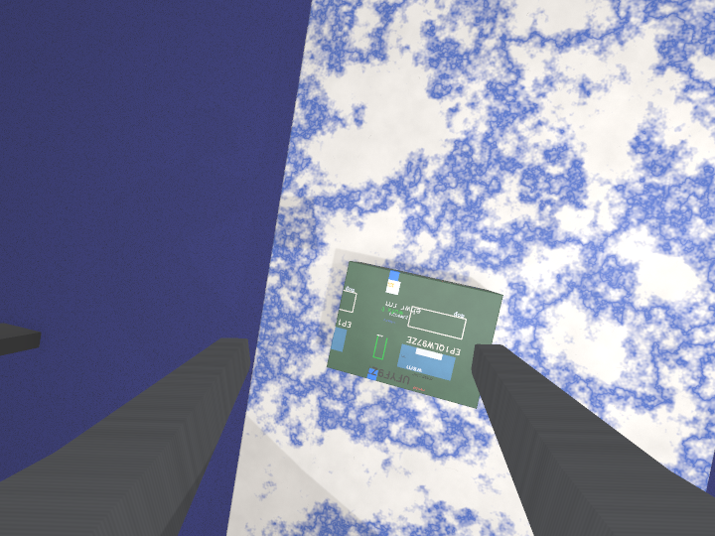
depth from camera for the box seen at (412, 331)
Answer in a sentence.
The z-distance from the camera to the box seen at (412, 331) is 34.2 cm.

Which is the more distant of the spot at (363, 45) and the spot at (104, 263)? Answer in a sentence.
As for the spot at (363, 45) and the spot at (104, 263), the farther away is the spot at (104, 263).

does the spot at (104, 62) sit closer to the lens than the spot at (487, 320) does
no

Estimate the real-world distance between the box seen at (412, 331) and the spot at (104, 62). Answer in a sentence.
The actual distance between the box seen at (412, 331) and the spot at (104, 62) is close to 202.5 cm.

How long would a straight line from the spot at (650, 397) to the spot at (648, 410) be? Answer in a sentence.
The distance from the spot at (650, 397) to the spot at (648, 410) is 1.4 cm.

